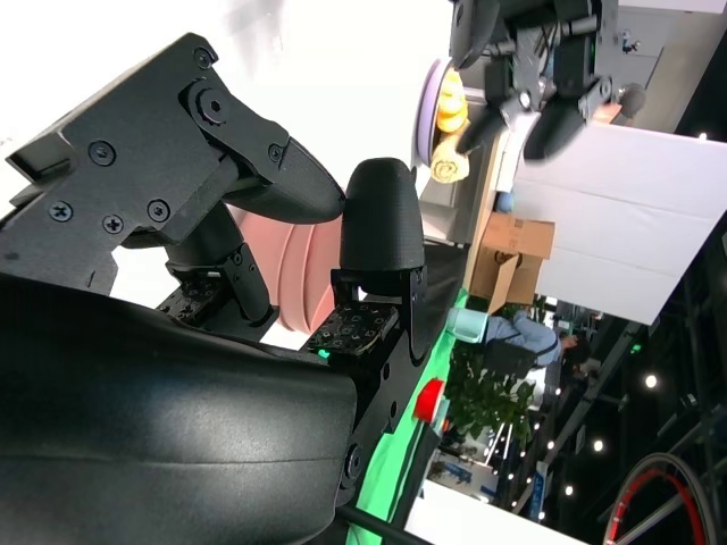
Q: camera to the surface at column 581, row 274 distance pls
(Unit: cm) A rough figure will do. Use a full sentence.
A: The distance between the lens and the surface at column 581, row 274 is 228 centimetres.
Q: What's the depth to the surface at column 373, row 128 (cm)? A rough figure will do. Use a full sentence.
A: The surface at column 373, row 128 sits 58 centimetres from the camera.
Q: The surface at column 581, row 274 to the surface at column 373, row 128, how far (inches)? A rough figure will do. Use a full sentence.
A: The segment joining the surface at column 581, row 274 and the surface at column 373, row 128 has a length of 80 inches.
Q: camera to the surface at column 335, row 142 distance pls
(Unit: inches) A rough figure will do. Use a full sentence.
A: In this image, the depth of the surface at column 335, row 142 is roughly 19 inches.
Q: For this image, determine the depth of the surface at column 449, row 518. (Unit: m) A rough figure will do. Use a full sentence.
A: The distance from the camera to the surface at column 449, row 518 is 2.74 metres.
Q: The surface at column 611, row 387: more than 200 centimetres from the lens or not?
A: Yes
